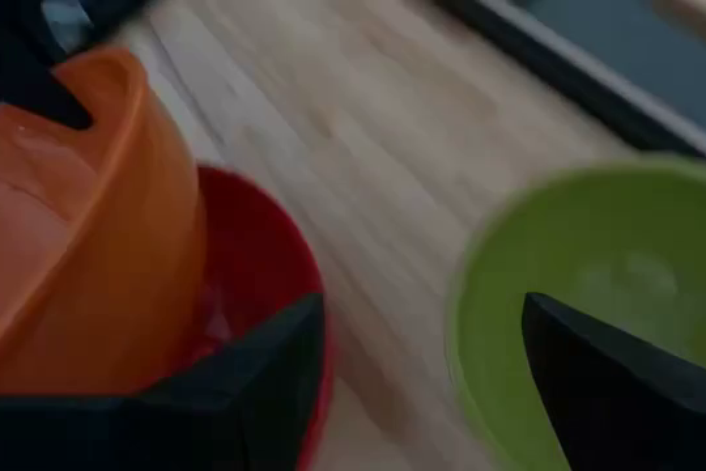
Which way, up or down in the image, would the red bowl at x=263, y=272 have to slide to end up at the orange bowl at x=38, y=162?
up
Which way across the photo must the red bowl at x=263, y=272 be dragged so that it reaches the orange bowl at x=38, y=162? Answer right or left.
left
